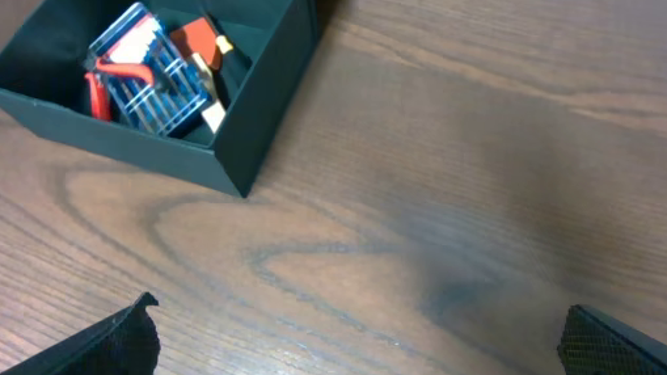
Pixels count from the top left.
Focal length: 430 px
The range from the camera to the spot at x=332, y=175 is 36 centimeters.
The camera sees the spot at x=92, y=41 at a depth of 41 centimeters.
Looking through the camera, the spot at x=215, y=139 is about 28 centimeters away.
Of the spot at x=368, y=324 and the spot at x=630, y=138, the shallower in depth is the spot at x=368, y=324.
